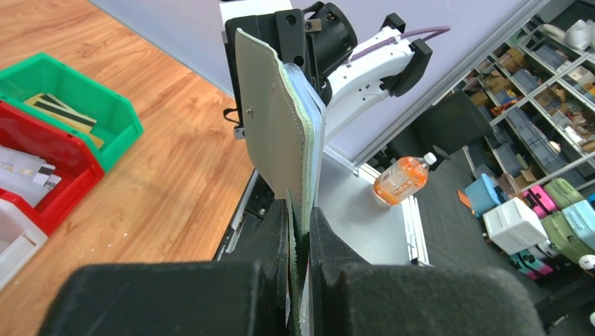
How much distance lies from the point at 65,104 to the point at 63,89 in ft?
0.09

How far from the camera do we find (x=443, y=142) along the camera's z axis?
2521mm

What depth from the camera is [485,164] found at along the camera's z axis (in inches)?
184.83

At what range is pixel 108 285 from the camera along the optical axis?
3.2 centimetres

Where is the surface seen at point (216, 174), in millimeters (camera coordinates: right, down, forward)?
(-179, 7, 634)

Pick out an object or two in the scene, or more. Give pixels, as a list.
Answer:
- holder [270, 133]

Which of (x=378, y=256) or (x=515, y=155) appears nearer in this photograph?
(x=378, y=256)

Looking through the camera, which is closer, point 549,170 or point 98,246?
point 98,246

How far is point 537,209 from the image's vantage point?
356.1cm

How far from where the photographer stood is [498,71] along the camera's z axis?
5.55 meters

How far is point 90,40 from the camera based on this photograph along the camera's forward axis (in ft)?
2.14

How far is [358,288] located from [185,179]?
596 millimetres

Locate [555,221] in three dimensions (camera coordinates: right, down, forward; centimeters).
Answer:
(278.8, 54.9, 329.4)

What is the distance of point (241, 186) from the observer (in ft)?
2.15

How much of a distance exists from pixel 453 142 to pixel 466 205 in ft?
5.71

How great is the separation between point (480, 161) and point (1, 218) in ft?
17.91

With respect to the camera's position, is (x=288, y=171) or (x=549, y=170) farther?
(x=549, y=170)

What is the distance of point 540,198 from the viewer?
359.1 centimetres
